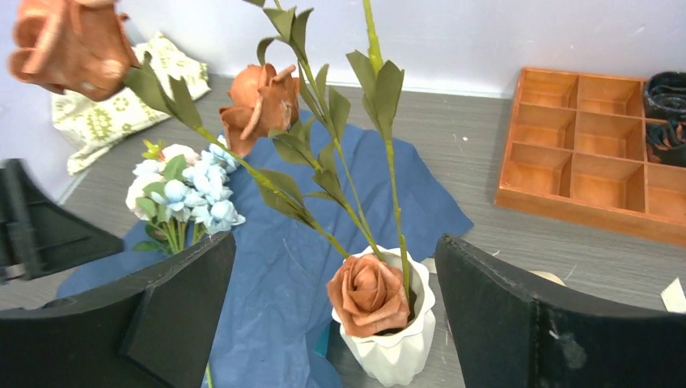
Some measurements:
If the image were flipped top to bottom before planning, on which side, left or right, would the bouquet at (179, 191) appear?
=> Left.
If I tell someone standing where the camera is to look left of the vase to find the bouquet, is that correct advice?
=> Yes.
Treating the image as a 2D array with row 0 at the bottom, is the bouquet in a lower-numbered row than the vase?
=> No.
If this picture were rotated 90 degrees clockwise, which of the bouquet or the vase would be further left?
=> The vase.
